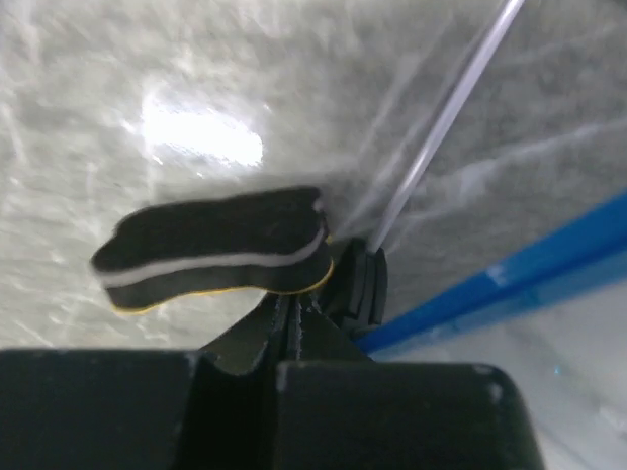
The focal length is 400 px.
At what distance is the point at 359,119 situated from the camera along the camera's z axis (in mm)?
129

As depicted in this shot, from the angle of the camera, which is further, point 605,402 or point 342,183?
point 605,402

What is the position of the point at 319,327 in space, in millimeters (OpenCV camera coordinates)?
(1, 22, 93)

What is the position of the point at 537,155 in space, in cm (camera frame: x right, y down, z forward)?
(7.5, -2.7, 13.2)

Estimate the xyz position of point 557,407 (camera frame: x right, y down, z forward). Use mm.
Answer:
(114, 81, 183)

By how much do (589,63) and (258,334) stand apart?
12.4 cm

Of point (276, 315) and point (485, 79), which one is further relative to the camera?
point (485, 79)

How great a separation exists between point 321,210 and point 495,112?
6.4 centimetres

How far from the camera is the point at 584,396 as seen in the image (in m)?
0.179

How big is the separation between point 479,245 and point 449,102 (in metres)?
0.055

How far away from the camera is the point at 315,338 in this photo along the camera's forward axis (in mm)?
86

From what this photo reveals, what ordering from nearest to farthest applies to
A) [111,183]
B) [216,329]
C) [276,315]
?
[276,315], [111,183], [216,329]

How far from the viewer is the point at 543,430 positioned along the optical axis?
0.191 m

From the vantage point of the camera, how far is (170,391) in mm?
31

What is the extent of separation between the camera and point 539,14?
11.4 centimetres

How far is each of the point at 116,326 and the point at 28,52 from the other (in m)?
0.111

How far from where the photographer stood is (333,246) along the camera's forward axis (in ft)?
0.495

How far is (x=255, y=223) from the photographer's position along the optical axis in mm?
130

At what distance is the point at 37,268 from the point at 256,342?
5.05 inches

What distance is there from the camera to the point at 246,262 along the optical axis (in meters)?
0.120

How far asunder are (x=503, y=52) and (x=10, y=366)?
0.136 meters

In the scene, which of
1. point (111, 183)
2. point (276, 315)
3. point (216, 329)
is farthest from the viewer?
point (216, 329)

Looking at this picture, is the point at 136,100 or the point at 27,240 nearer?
the point at 136,100
